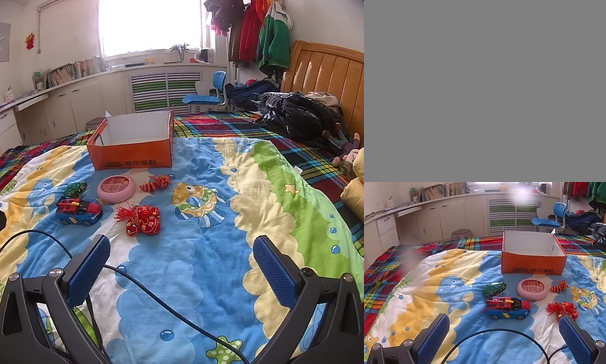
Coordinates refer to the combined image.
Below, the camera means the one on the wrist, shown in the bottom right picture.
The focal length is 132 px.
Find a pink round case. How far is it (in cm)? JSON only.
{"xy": [532, 289], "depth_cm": 36.8}
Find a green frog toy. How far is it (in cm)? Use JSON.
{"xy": [494, 288], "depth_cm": 37.1}
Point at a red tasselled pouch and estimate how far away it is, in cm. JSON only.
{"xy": [564, 309], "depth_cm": 29.8}
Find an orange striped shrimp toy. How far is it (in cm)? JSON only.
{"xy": [558, 287], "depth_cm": 38.1}
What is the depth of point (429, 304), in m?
0.336
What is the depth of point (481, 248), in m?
0.675
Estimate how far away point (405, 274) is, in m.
0.461
